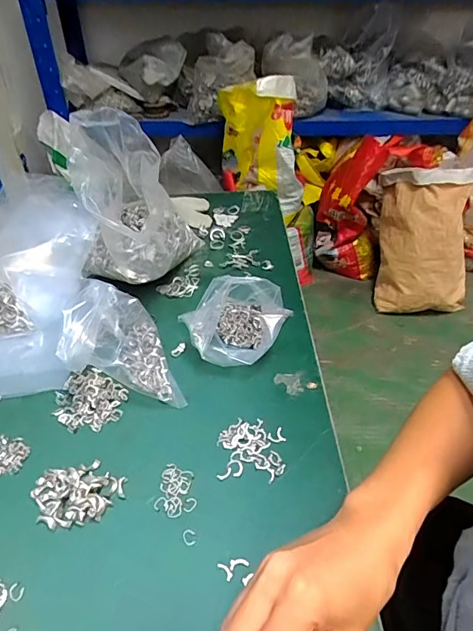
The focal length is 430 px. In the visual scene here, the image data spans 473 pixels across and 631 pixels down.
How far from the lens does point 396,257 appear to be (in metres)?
1.581

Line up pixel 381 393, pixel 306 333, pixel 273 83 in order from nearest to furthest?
pixel 306 333 < pixel 381 393 < pixel 273 83

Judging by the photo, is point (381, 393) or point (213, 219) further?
point (381, 393)

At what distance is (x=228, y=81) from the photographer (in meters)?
1.723

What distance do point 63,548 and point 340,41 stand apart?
6.718 feet

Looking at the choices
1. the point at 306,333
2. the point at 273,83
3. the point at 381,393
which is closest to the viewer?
the point at 306,333

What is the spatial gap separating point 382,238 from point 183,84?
107.8 centimetres

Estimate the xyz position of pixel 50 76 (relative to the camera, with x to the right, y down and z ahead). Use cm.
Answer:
(-72.6, -93.0, 166.7)

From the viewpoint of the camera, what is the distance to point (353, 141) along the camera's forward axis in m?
1.837

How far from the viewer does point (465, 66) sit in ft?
5.411

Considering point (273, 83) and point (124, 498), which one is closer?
point (124, 498)

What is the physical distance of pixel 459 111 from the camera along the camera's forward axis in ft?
5.702

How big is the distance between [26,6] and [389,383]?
1815mm

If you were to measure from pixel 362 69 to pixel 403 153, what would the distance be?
0.405 meters

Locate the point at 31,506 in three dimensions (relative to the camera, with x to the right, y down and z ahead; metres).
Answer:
(-0.178, 0.166, 0.371)

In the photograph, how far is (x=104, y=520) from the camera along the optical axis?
0.362 meters

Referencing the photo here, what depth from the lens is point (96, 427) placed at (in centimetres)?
43.1

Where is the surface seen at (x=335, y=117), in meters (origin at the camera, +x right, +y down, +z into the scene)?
(0.421, -0.838, 1.812)

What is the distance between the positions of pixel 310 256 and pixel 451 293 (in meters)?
0.570

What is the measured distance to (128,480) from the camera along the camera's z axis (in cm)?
38.6

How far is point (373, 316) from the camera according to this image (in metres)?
1.691

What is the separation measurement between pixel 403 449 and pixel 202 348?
0.737 feet

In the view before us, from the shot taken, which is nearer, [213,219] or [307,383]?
[307,383]
